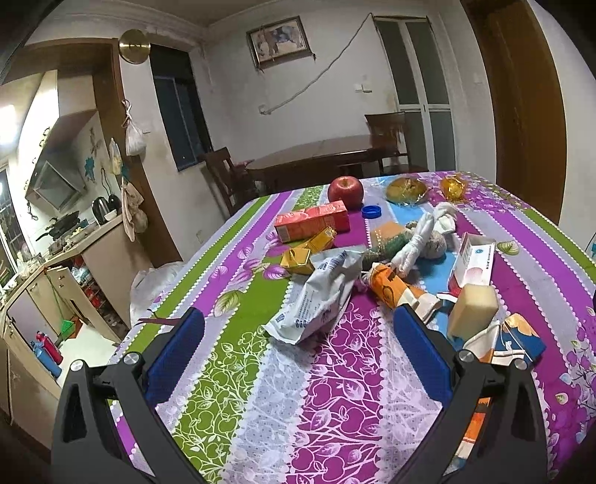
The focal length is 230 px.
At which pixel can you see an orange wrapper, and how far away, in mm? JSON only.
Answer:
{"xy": [391, 289], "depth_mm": 205}

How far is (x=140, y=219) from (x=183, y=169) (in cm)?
62.1

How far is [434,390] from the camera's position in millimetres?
61

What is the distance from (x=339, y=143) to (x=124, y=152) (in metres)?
1.622

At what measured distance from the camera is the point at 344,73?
1.851 meters

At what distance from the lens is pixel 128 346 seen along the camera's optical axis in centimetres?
25.1

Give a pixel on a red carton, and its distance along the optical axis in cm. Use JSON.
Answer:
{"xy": [313, 222], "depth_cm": 40.9}

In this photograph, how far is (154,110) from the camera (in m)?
1.301

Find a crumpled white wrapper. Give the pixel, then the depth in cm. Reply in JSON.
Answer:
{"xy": [320, 293], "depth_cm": 24.1}

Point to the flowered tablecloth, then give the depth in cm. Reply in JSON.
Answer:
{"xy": [335, 401], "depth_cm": 15.6}

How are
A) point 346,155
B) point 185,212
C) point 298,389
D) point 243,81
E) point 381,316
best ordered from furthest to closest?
point 243,81 > point 185,212 > point 346,155 > point 381,316 > point 298,389

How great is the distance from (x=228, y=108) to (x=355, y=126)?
4.719 ft

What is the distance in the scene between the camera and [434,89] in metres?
1.779

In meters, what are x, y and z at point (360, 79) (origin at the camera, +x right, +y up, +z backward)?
(0.629, 1.753, -1.861)

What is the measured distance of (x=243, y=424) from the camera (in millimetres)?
148

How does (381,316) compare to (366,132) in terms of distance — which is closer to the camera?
(381,316)

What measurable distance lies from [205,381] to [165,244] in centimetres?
161.2

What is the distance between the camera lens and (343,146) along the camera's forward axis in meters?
1.488

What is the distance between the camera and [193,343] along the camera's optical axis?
0.304 feet

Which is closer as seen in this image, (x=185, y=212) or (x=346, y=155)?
(x=346, y=155)

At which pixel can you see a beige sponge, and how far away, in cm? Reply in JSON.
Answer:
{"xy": [472, 307], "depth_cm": 14.6}

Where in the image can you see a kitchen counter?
[76, 248]

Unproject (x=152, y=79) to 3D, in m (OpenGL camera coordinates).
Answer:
(-1.227, 1.395, -1.202)
